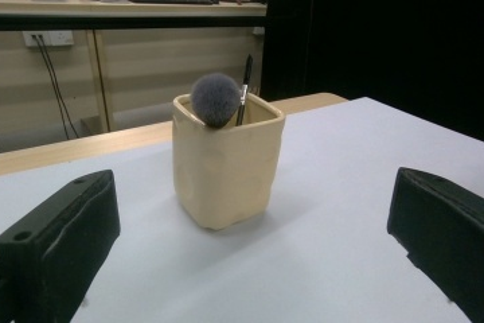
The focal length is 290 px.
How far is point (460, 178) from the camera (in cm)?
39.0
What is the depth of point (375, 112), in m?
0.573
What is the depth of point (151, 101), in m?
1.569
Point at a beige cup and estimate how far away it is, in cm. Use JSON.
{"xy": [225, 158], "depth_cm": 22.6}
